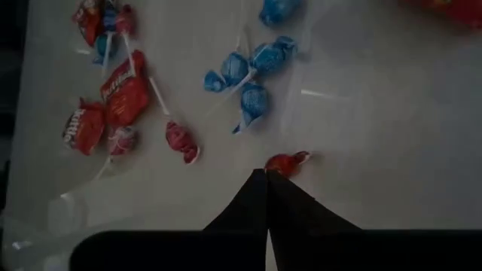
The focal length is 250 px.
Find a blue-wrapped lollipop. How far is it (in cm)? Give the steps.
Position in the image: (276, 12)
Opposite edges: (260, 13), (293, 13)
Apparent span = 293 - 260 = 33 px
True span ~ 2.4 cm
Distance = focal length * true span / apparent span = 250 * 2.4 / 33 = 18.2 cm
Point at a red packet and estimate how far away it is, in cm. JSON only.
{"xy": [124, 94], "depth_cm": 25.8}
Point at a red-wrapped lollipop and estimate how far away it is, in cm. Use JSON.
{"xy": [283, 162], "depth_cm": 16.7}
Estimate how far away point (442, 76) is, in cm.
13.7
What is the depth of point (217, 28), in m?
0.216
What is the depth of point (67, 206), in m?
0.340
